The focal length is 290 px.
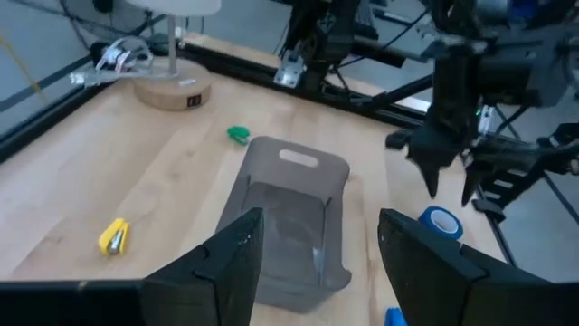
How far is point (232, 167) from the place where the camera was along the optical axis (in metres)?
0.461

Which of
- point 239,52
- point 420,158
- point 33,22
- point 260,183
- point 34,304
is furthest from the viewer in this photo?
point 33,22

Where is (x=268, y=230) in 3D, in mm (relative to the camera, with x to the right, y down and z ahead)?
(-31, 86, 391)

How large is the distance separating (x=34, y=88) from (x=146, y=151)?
1.925 metres

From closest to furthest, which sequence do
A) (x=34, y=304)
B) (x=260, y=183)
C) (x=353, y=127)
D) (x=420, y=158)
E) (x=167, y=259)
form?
(x=34, y=304) → (x=167, y=259) → (x=420, y=158) → (x=260, y=183) → (x=353, y=127)

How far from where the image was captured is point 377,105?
0.659 m

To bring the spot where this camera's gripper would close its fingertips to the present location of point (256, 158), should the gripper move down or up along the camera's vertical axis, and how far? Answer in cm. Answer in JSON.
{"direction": "up", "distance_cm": 2.9}

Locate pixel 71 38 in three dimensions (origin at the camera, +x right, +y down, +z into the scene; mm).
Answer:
(-1711, -992, 2254)

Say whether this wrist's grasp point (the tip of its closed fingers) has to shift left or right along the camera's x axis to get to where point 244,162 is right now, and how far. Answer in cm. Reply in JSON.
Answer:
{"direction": "left", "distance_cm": 6.8}

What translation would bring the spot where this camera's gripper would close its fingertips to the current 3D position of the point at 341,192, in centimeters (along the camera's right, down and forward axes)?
(5.7, 1.6, 28.7)

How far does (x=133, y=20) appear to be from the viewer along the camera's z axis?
235.0 centimetres

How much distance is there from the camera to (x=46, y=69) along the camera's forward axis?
6.300 feet

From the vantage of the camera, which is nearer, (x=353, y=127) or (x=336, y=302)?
(x=336, y=302)

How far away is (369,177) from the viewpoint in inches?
20.50

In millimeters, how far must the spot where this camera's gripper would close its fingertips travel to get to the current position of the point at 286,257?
277

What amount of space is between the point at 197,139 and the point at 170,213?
0.150 meters

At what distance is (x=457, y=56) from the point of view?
341mm

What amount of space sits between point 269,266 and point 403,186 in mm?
297

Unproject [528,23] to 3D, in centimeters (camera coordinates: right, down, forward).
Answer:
(41.9, -25.1, 51.3)

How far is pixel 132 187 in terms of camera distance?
0.389 meters

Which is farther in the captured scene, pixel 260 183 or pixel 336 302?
pixel 260 183

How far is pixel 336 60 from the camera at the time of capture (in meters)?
0.625

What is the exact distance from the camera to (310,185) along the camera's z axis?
0.442 m

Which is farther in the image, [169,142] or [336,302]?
[169,142]

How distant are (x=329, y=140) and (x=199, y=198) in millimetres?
280

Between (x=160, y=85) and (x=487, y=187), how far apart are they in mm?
781

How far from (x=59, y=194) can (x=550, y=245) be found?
2.352 m
